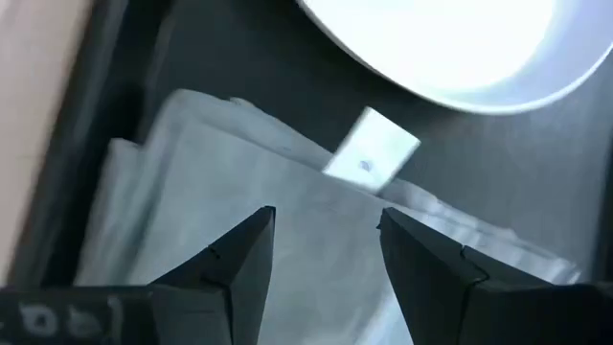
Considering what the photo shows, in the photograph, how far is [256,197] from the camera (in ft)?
0.473

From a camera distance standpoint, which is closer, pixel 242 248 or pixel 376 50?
pixel 242 248

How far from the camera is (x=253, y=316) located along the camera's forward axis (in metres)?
0.078

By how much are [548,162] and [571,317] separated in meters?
0.219

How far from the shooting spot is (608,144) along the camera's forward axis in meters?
0.228

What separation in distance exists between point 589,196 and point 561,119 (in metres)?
0.061

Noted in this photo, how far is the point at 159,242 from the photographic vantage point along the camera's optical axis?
0.134m

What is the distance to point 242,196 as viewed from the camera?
14.3 centimetres

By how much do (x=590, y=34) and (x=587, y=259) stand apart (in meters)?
0.152

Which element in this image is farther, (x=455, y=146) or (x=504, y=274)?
(x=455, y=146)

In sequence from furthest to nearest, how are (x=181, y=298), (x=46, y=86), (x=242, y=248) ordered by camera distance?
1. (x=46, y=86)
2. (x=242, y=248)
3. (x=181, y=298)

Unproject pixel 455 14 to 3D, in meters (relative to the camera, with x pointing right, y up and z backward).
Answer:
(0.089, 0.091, -0.180)

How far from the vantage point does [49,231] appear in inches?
4.13

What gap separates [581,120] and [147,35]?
27.9 cm

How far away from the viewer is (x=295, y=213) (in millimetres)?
147

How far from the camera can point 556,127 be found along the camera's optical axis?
212 millimetres

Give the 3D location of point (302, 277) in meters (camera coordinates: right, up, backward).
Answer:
(-0.001, -0.051, -0.152)
